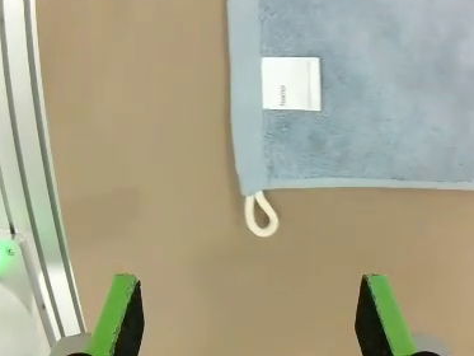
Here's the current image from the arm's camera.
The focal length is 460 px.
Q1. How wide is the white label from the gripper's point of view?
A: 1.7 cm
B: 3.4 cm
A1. B

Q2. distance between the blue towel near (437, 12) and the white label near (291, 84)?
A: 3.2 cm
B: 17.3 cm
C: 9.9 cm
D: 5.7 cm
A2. C

